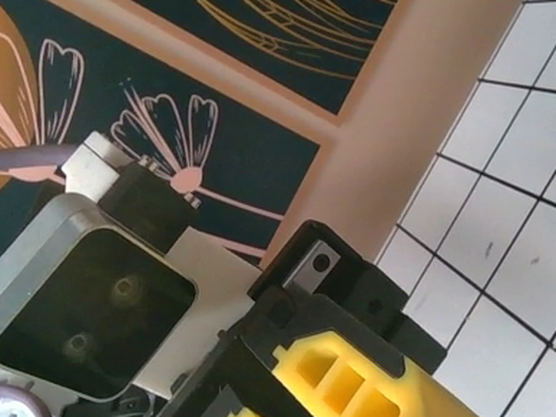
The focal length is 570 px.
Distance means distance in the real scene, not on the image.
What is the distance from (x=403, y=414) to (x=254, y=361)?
59 mm

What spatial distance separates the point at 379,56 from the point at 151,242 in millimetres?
624

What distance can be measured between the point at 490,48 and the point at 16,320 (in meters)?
0.672

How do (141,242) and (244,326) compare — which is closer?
(141,242)

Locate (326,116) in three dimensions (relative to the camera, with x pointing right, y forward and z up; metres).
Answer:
(0.062, 0.732, 0.116)

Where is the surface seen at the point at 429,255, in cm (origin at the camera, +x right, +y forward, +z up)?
(16.8, 61.5, -5.2)

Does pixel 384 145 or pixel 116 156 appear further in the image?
pixel 384 145

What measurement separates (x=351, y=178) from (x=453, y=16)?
0.245 m

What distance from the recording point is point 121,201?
15.1cm

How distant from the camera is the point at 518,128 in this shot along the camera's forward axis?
1.864 feet

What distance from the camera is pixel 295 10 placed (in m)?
0.694

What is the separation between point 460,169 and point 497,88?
101 mm

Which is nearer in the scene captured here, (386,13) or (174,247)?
(174,247)

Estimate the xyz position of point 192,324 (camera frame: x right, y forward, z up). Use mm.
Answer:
(-26, 176, -36)

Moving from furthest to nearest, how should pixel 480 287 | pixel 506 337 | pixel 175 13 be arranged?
pixel 175 13, pixel 480 287, pixel 506 337

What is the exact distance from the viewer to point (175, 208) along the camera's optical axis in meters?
0.160

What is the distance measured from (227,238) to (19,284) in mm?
612

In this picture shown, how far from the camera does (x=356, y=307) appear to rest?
0.185 meters

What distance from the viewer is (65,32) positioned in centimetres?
65.2

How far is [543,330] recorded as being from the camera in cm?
43.1

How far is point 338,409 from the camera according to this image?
13.4 cm

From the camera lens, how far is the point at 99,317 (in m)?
0.144

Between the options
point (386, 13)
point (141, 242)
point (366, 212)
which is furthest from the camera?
point (366, 212)
